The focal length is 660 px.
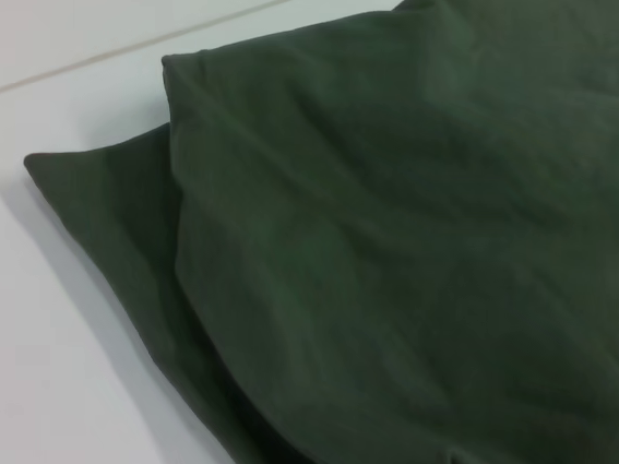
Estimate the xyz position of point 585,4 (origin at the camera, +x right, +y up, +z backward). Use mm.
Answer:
(148, 122, -364)

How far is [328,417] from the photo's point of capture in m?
0.208

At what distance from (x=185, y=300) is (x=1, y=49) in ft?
0.547

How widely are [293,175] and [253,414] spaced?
0.099 metres

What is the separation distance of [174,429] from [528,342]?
122 mm

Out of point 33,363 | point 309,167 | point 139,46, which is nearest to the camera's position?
point 33,363

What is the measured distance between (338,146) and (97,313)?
11.7 centimetres

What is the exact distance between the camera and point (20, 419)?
20.8 centimetres

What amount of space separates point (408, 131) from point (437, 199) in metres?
0.033

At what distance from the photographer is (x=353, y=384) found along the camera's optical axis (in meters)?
0.218

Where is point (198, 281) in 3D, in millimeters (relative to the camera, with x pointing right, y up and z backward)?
(-40, -18, -238)

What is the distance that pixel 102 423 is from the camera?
210mm

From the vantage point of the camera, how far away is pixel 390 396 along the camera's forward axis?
0.217 meters

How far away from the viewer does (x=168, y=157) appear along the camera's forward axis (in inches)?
10.74

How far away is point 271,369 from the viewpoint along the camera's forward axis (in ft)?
0.708

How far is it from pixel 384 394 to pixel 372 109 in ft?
0.405

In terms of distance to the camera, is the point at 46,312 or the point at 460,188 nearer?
the point at 46,312

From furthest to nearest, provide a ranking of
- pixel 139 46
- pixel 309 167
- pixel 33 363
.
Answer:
1. pixel 139 46
2. pixel 309 167
3. pixel 33 363

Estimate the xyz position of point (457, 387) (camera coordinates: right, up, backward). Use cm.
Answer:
(4.9, -5.1, -22.3)

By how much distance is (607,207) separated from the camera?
272mm

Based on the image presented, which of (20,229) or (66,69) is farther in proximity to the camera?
(66,69)

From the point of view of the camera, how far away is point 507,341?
0.232 metres

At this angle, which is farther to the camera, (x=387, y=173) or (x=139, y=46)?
(x=139, y=46)
